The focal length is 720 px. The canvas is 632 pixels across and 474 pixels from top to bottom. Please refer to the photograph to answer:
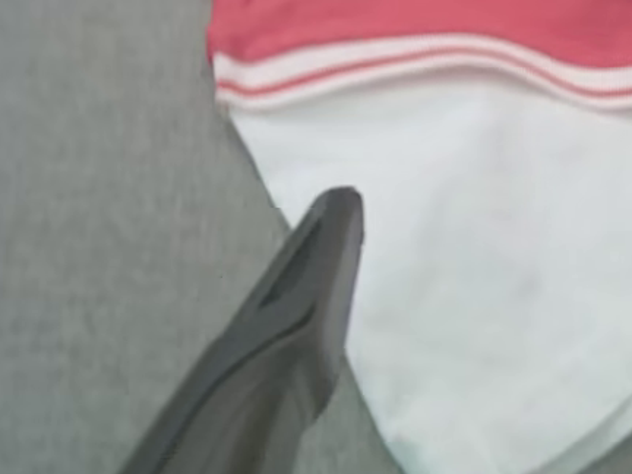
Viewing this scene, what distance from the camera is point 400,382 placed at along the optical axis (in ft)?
0.498

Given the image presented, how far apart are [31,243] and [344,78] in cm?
8.3

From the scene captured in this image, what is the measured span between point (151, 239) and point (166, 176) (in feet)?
0.061

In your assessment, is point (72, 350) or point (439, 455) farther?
point (72, 350)

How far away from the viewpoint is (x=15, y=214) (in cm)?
18.2

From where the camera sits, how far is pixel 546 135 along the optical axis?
0.603ft

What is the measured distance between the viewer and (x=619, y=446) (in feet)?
0.482

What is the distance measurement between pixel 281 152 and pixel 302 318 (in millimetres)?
107

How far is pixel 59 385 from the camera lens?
0.159 meters

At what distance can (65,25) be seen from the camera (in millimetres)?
221

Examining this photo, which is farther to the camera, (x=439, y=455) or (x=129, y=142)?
(x=129, y=142)

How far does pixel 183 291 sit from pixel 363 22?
9.2 cm

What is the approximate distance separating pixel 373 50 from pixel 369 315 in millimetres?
80

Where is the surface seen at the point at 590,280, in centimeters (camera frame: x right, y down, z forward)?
(6.3, 1.1, 15.9)

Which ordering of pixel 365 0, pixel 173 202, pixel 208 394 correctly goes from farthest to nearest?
pixel 365 0
pixel 173 202
pixel 208 394

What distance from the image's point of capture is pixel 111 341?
164mm

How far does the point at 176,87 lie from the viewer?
206 mm

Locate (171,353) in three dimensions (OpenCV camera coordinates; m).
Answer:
(-0.028, 0.023, 0.162)

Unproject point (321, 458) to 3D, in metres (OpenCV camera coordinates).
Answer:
(0.002, 0.043, 0.149)

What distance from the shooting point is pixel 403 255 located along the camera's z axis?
0.164 meters

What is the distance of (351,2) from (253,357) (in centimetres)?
15.7

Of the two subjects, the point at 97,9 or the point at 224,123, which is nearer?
the point at 224,123

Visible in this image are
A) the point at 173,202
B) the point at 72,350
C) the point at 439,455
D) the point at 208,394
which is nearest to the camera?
the point at 208,394
